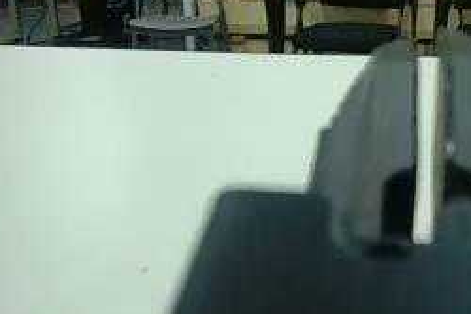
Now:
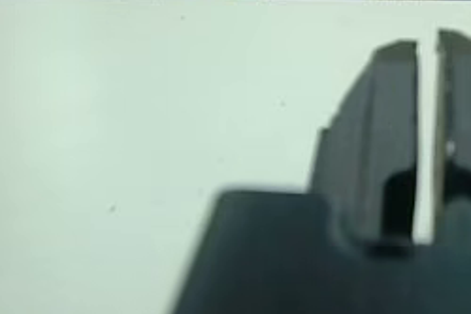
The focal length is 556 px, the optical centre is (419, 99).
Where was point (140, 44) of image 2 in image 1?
[173, 100]
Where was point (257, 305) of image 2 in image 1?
on the gripper
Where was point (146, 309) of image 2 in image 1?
out of view
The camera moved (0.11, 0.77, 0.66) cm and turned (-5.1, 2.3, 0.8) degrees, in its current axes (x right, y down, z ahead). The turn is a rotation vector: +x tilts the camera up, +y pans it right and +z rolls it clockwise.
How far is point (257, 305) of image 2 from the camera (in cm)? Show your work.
In image 1: it moves with the camera, so can't triangulate
Estimated depth ≈ 5.1 cm
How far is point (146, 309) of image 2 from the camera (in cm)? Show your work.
In image 1: out of view, so can't triangulate
Estimated depth ≈ 21.0 cm
